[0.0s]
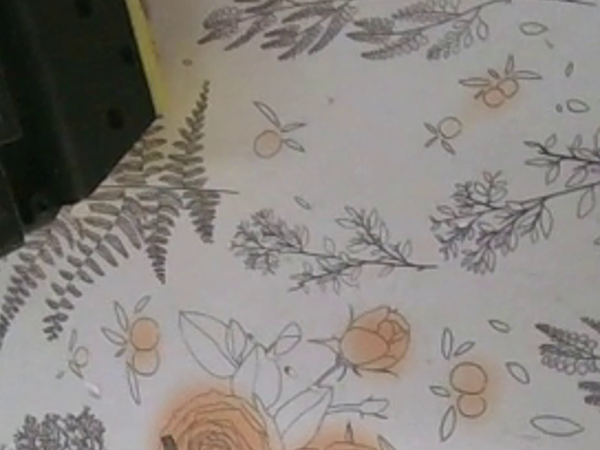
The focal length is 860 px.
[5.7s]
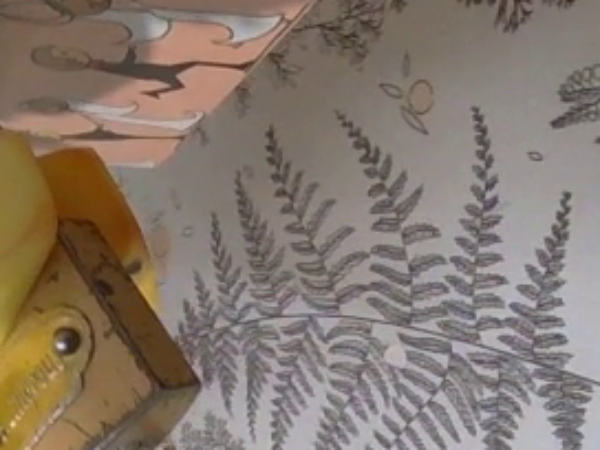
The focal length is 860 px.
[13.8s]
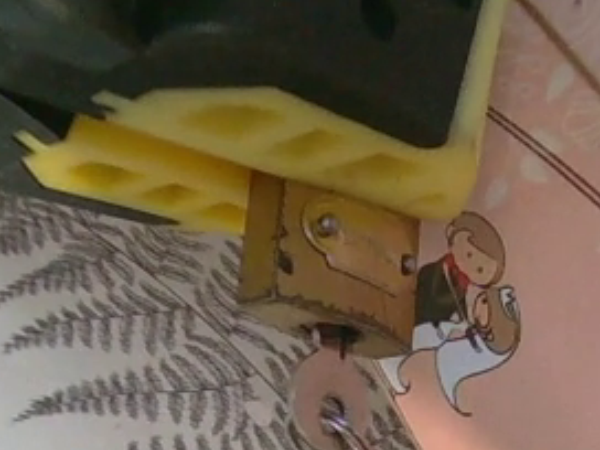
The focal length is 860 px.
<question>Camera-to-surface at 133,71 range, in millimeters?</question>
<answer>84</answer>
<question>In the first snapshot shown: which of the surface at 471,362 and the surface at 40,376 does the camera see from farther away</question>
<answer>surface at 40,376</answer>
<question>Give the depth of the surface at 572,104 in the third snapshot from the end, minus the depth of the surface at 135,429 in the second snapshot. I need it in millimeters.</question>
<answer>123</answer>
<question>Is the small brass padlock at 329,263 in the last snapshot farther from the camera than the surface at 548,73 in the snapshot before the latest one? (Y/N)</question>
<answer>N.</answer>
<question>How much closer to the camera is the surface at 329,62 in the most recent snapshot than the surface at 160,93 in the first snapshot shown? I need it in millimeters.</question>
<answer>151</answer>
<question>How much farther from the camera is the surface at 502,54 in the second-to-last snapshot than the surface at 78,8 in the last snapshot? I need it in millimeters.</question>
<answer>103</answer>
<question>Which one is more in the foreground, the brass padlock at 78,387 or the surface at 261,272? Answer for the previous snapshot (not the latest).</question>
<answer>brass padlock at 78,387</answer>
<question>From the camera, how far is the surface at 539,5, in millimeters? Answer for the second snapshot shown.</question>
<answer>169</answer>
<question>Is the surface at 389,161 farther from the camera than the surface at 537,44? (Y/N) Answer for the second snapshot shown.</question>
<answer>Y.</answer>
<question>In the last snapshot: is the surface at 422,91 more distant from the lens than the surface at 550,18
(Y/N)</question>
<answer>N.</answer>
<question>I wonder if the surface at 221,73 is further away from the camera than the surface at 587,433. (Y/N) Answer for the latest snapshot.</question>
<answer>N.</answer>
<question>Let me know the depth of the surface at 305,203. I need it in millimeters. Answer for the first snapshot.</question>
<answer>240</answer>
